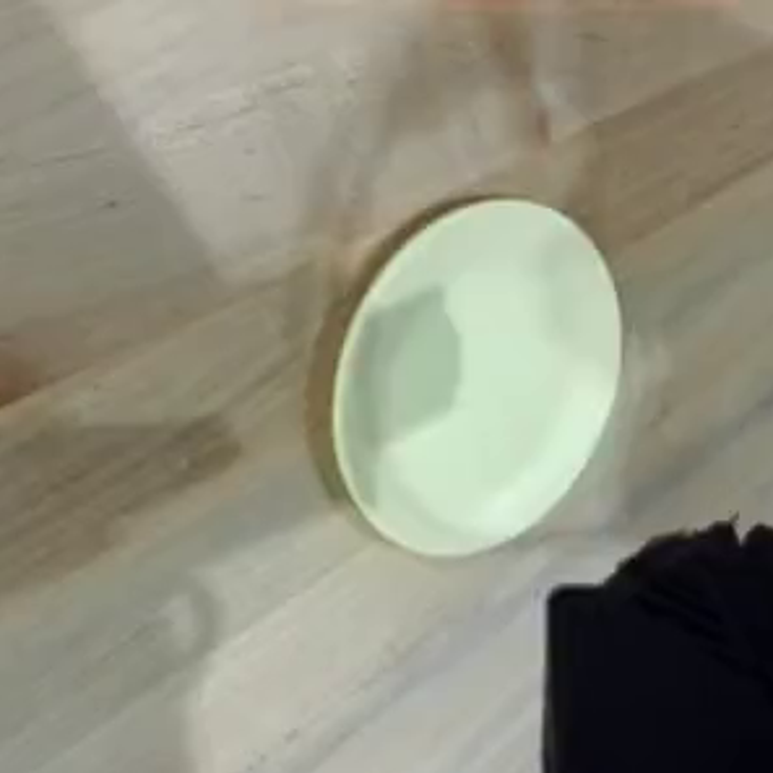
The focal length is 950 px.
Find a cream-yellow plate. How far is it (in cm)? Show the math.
Position in the image: (474, 378)
Endpoints: (404, 549), (550, 209)
Span in the image = √((550 - 404)² + (549 - 209)²) = 370 px
Actual span ≈ 11.6 cm
Distance from the camera = focal length · actual span / span in the image = 950 · 11.6 / 370 = 29.8 cm
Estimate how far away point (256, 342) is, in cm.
25.0
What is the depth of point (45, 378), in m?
0.218
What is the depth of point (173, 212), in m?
0.225
